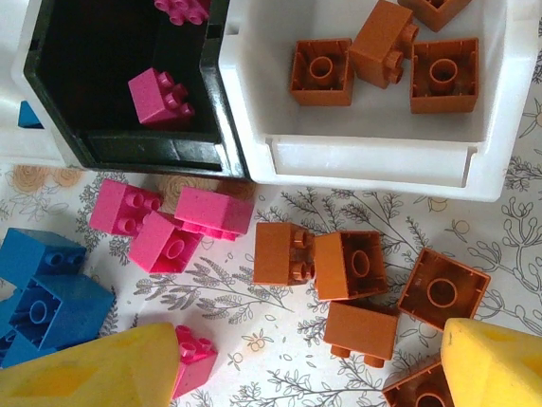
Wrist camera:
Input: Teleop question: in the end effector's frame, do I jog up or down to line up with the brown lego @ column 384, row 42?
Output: Up.
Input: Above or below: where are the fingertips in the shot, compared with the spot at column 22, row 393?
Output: Above.
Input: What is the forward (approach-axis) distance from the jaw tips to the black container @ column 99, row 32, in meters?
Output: 0.181 meters.
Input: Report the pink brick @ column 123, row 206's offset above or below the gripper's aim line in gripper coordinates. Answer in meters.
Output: Down by 0.027 meters.
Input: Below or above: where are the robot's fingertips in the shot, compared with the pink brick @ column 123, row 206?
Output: Below.
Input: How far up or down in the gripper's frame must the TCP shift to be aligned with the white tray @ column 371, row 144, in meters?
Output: Up by 0.023 meters.
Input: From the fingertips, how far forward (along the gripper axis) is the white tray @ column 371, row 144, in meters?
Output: 0.093 meters.
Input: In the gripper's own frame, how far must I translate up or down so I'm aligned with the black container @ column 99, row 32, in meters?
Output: Up by 0.069 meters.
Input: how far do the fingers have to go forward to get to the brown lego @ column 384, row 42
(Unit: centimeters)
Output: 13.2 centimeters.
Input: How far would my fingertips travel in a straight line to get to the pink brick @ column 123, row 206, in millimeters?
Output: 175 millimeters.
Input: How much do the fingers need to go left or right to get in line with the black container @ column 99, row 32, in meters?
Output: Left by 0.128 meters.
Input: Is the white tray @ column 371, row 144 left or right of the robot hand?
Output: Right.
